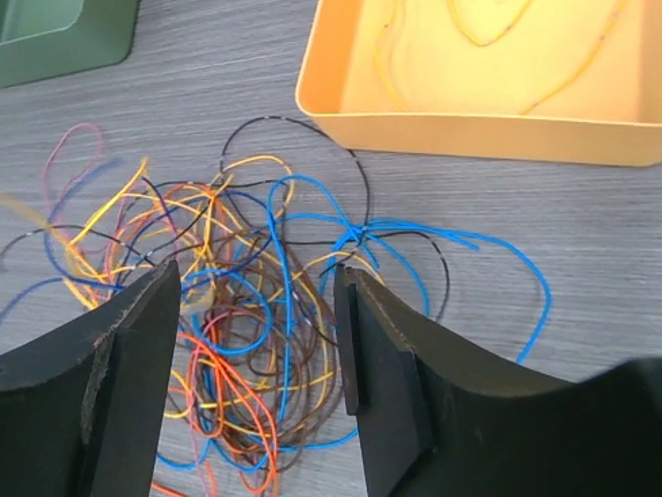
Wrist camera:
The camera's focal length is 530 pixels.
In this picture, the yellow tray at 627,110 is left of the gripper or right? right
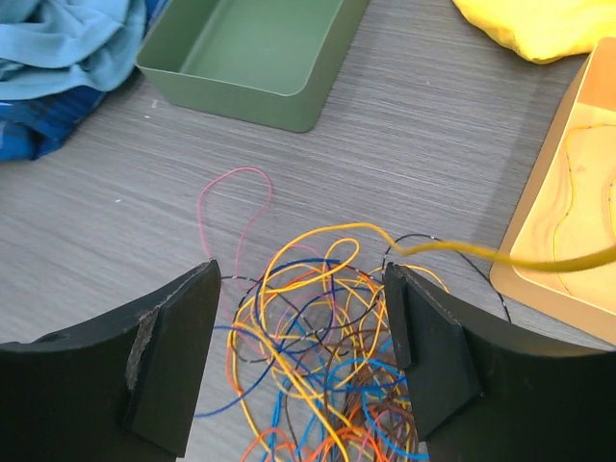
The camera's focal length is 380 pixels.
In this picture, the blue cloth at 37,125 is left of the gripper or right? left
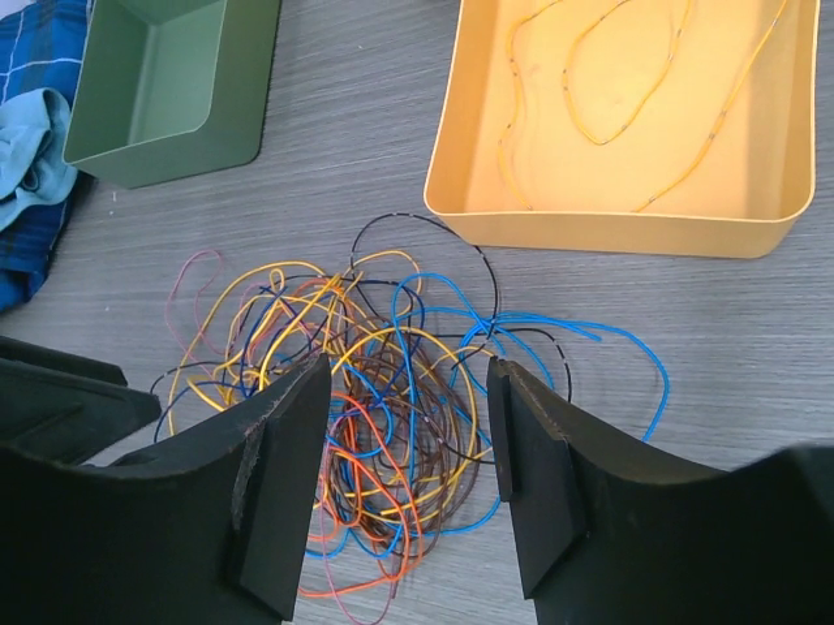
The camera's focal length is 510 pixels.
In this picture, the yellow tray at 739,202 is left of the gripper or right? right
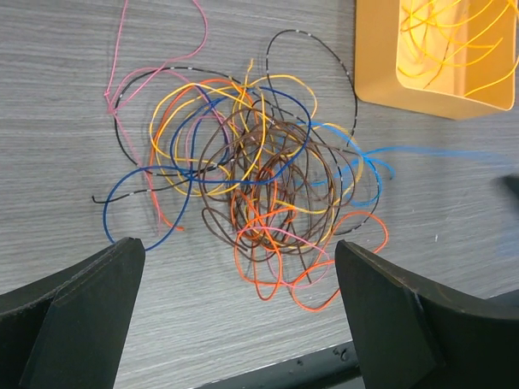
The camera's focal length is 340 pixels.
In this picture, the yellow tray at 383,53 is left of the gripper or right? right
